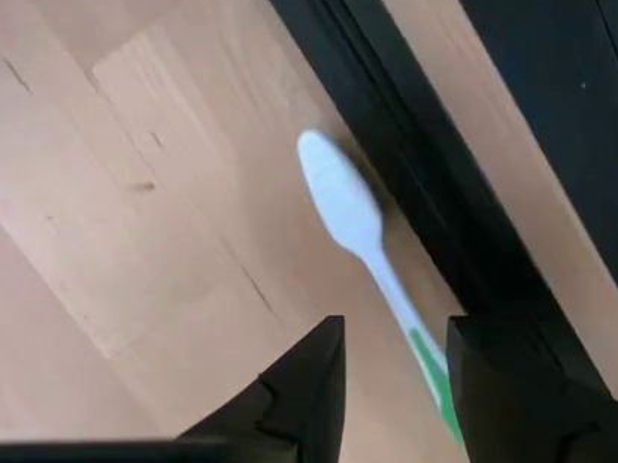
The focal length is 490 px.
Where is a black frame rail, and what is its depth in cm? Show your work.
Position in the image: (441, 199)
Endpoints: (372, 163), (447, 117)
Span in pixels = √((447 - 372)² + (163 - 117)²) = 88 px
Physical span ≈ 2.1 cm
Depth = focal length × physical span / span in pixels = 490 × 2.1 / 88 = 11.7 cm
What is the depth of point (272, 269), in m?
0.14
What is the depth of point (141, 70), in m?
0.12
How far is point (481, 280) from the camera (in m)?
0.12
